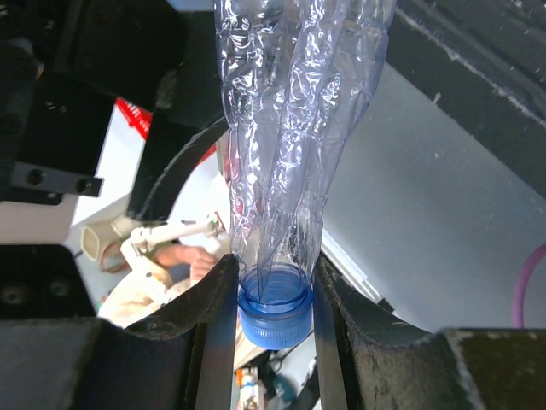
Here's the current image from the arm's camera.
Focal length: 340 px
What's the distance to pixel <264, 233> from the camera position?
around 11.7 cm

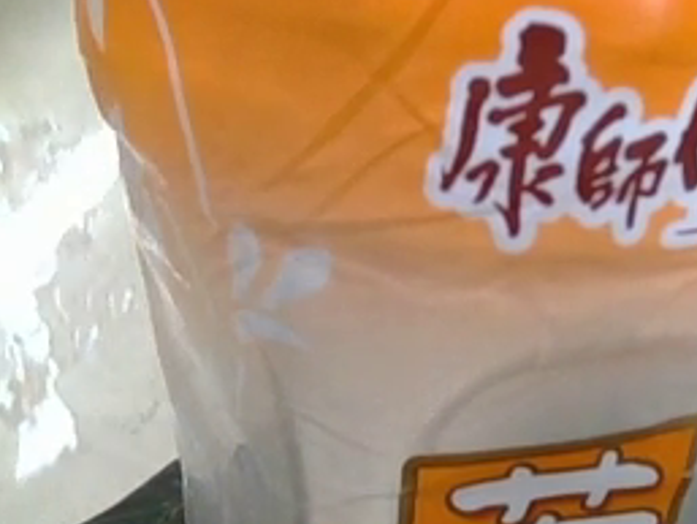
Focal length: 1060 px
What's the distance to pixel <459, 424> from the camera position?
around 6.8 cm

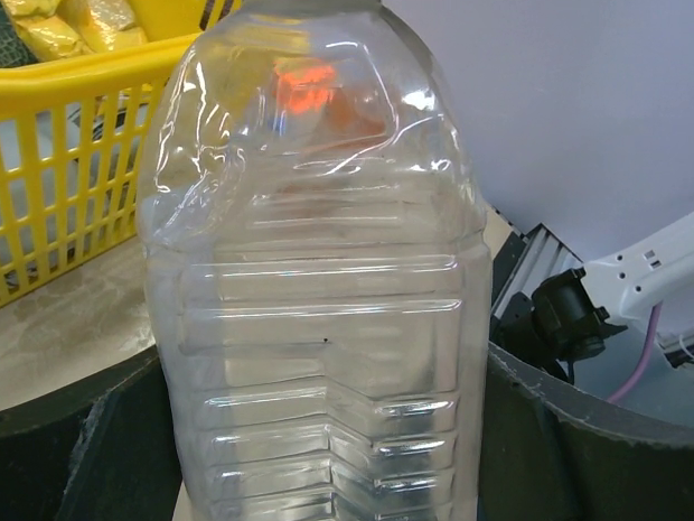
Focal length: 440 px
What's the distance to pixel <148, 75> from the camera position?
around 22.0 cm

